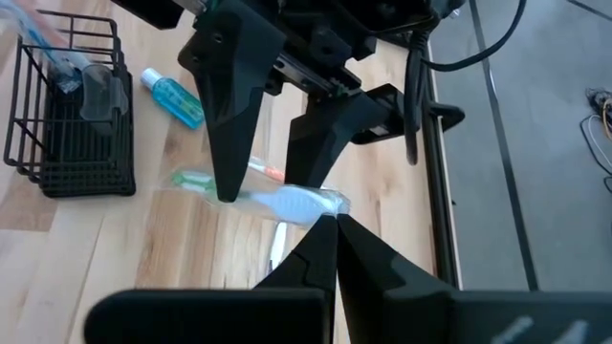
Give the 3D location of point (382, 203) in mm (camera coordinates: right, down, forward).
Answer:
(114, 45, 468)

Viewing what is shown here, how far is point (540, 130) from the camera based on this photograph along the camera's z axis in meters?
2.19

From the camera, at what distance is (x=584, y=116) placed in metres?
2.43

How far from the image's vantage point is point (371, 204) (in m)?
0.46

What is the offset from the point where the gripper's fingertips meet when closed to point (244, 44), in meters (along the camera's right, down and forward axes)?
(-0.037, -0.072, 0.019)

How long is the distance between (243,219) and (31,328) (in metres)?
0.22

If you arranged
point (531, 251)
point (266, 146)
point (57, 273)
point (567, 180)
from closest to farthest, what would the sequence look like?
point (57, 273) → point (266, 146) → point (531, 251) → point (567, 180)

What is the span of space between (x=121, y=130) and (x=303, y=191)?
27.0cm

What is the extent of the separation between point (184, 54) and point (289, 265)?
0.411 ft

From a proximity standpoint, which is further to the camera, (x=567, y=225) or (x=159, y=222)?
(x=567, y=225)

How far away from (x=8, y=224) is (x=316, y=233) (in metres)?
0.37

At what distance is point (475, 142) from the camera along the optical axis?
1933 mm

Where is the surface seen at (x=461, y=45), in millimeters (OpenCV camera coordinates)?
(1108, -919, 2201)

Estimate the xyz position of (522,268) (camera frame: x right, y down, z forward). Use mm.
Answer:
(1212, 537, 1720)

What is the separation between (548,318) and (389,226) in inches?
17.32

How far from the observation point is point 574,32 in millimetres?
2834

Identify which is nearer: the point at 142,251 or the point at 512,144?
the point at 142,251

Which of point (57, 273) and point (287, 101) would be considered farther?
point (287, 101)

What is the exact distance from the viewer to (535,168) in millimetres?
2038

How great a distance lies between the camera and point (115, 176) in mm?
306

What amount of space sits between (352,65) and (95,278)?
47.3cm

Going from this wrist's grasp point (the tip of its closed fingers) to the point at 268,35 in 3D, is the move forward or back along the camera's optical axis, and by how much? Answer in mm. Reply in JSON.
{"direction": "forward", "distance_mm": 21}

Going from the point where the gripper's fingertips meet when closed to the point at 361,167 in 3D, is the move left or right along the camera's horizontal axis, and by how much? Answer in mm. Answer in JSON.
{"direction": "right", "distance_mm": 74}

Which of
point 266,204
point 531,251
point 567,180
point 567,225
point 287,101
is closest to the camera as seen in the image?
point 266,204

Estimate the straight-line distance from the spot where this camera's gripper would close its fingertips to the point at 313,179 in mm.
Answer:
53

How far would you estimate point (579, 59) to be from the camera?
269.6 cm

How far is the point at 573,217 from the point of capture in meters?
2.00
